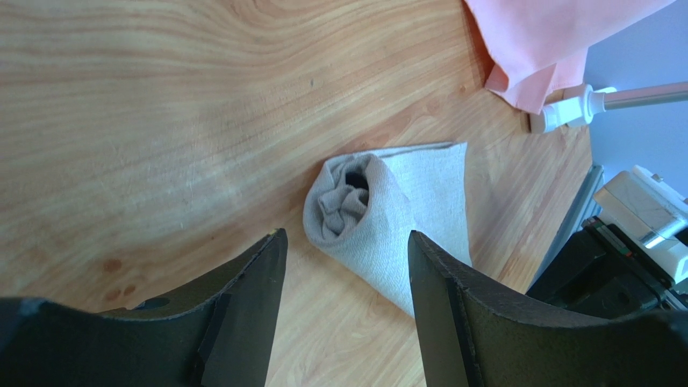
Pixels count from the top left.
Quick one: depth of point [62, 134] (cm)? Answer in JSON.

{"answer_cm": 11.4}

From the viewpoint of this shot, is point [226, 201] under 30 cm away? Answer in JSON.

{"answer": true}

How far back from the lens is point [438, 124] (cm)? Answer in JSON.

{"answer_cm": 27.2}

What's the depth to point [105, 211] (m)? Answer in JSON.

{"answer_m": 0.123}

